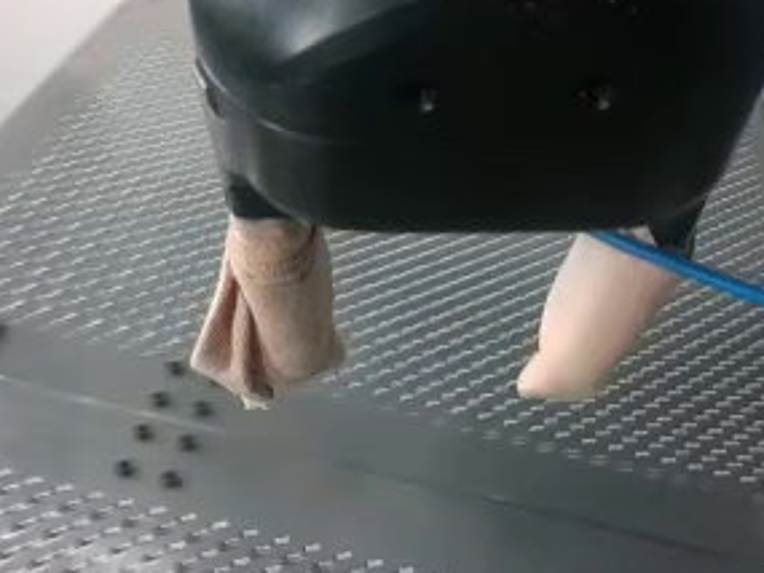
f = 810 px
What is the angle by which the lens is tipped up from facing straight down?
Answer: 48°
